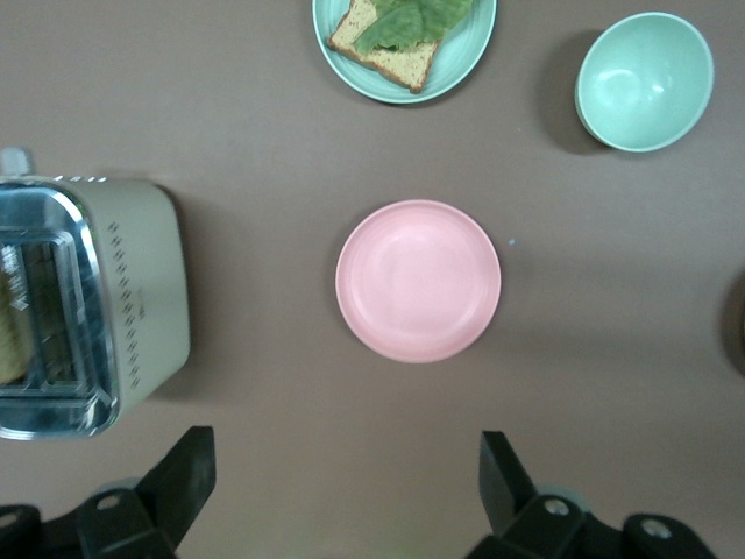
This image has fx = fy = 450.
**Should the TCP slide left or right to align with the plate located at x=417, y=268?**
Right

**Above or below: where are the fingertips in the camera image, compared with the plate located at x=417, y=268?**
Below

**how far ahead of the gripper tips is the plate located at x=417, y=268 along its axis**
404mm

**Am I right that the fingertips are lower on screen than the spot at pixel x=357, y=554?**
No

